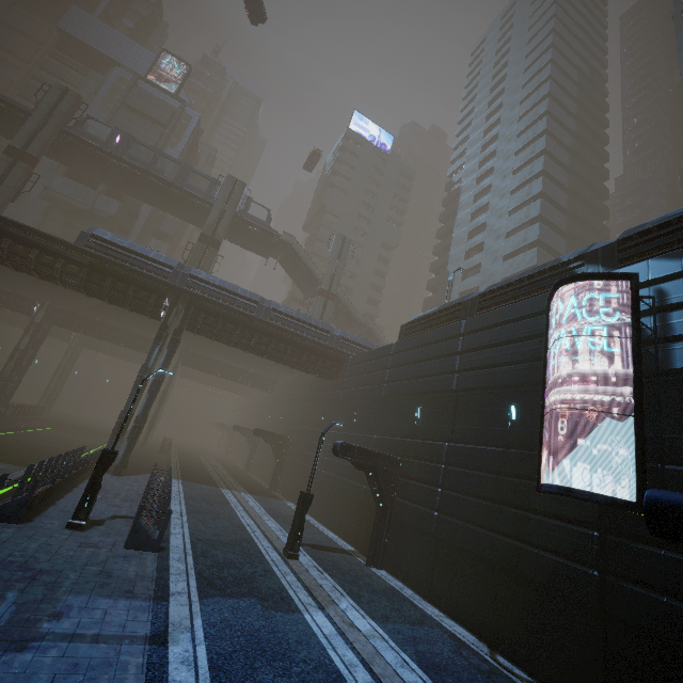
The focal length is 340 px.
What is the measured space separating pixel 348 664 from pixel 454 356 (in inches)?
476

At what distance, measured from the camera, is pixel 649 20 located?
71312 millimetres

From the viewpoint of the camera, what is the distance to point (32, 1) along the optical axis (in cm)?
5619

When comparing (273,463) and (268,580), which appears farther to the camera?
(273,463)

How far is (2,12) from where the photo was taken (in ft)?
178

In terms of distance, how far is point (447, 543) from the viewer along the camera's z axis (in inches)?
518

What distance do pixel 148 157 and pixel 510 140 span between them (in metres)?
48.4

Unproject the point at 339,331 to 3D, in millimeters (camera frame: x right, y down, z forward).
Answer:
(-132, -837, 28188)

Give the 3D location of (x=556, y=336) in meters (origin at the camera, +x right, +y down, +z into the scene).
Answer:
(7.55, -0.17, 11.99)

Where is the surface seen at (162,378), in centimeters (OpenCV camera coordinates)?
(-1287, 265, 2458)

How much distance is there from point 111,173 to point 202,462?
3298 cm

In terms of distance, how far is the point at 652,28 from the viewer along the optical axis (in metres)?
70.2

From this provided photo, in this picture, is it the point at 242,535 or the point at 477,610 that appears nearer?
the point at 477,610

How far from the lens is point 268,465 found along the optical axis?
121 ft

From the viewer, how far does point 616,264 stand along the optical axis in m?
11.4

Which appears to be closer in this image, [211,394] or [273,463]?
[273,463]

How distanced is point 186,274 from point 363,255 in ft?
141

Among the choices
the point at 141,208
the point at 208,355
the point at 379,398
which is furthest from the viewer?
the point at 141,208

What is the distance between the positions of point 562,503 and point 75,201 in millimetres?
53409

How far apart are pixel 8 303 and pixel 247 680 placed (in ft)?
146

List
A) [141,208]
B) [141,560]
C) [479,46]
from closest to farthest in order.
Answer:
[141,560], [141,208], [479,46]

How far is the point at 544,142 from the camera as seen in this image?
37438mm

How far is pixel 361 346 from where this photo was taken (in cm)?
2834
